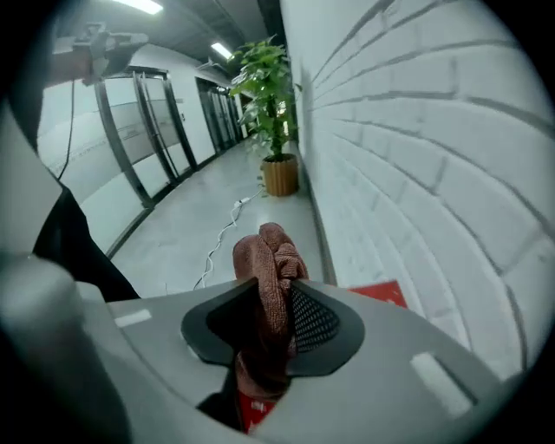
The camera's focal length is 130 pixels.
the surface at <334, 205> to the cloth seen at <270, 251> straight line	552 mm
